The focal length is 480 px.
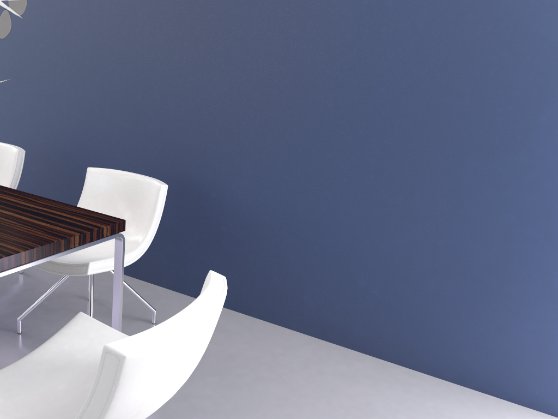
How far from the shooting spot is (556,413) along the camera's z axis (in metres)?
2.31

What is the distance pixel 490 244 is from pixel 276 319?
1.25 metres

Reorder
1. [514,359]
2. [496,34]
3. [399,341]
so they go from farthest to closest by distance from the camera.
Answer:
[399,341] → [514,359] → [496,34]

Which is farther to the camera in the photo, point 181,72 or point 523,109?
point 181,72

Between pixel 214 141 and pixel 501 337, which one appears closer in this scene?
pixel 501 337

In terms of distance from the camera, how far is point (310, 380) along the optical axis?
2355 mm

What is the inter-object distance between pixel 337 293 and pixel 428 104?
109 centimetres

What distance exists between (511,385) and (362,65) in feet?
5.68

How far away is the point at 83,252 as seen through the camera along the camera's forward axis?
2.37 m

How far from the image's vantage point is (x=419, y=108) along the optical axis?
90.5 inches

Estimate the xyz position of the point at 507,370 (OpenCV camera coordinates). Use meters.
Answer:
(1.12, 0.79, 2.36)

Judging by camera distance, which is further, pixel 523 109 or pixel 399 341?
pixel 399 341

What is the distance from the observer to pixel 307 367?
246 centimetres

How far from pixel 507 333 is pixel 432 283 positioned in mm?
409

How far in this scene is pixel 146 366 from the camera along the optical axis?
1.06m

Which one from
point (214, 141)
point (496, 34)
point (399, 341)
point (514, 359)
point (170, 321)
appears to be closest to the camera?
point (170, 321)

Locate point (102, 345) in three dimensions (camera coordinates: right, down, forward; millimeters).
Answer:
(-580, 446, 1585)

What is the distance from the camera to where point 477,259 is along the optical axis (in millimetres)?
2322

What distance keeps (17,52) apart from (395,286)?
289 centimetres

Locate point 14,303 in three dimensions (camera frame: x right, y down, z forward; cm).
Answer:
(-149, 53, 272)

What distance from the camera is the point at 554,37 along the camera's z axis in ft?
6.65

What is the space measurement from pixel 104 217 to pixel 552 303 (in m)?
2.01

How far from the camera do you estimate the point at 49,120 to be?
3.27 metres
